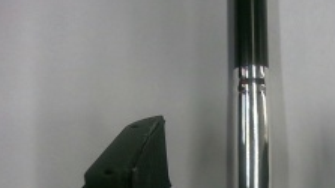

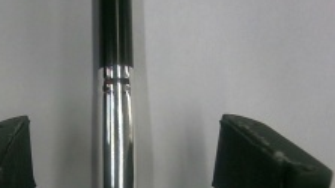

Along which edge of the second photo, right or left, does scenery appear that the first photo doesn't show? right
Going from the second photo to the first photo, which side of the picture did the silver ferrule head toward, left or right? right
